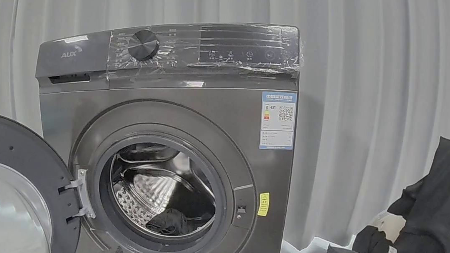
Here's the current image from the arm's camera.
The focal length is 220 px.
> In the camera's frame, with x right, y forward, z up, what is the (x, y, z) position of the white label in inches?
(4.3, 15.9, 1.7)
